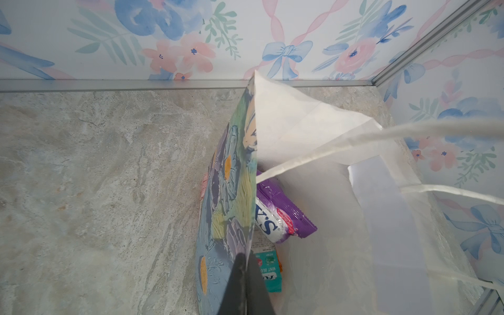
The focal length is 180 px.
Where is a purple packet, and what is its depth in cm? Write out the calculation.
Pixel: (281, 219)
Endpoints: (261, 230), (292, 202)
Apparent size = sqrt((292 - 261)^2 + (230 - 202)^2) = 42 px
Actual size ≈ 4.8 cm
Depth = focal length * actual size / apparent size = 180 * 4.8 / 42 = 20.6 cm
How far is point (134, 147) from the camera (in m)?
0.328
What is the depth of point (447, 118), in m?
0.581
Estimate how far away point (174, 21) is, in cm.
31.2
